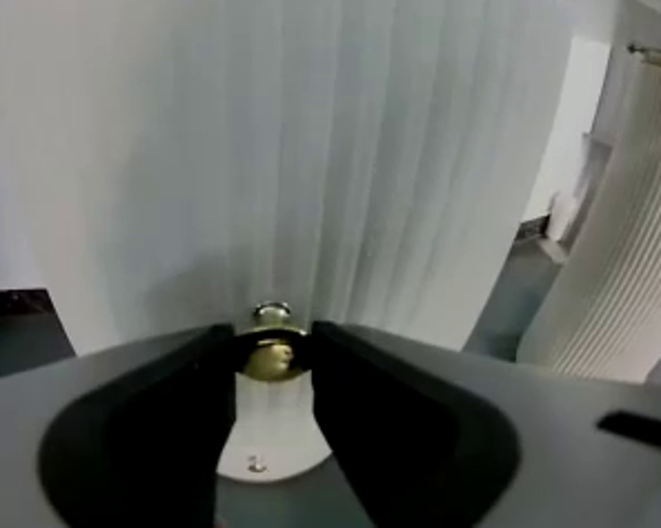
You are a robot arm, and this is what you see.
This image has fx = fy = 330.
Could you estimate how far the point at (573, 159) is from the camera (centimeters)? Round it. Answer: 115 centimeters
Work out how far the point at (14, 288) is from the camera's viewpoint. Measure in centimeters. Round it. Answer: 62 centimeters
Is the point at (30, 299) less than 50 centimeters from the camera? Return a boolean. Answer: false
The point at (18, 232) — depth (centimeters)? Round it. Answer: 54 centimeters
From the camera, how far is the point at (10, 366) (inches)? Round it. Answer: 23 inches
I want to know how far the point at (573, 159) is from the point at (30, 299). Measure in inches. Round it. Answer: 71 inches
